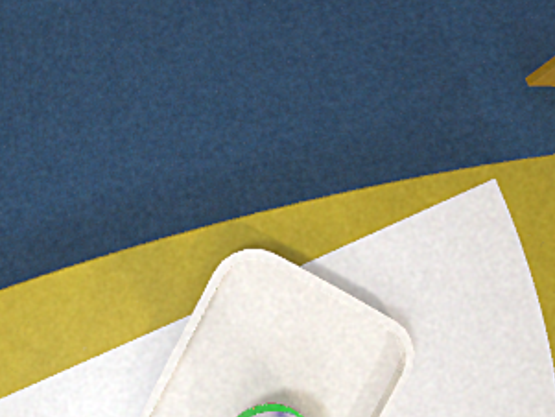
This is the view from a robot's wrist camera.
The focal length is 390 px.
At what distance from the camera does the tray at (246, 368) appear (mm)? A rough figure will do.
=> 321
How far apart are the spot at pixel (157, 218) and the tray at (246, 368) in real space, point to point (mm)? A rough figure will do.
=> 759
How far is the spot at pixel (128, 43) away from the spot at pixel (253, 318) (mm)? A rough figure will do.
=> 1119
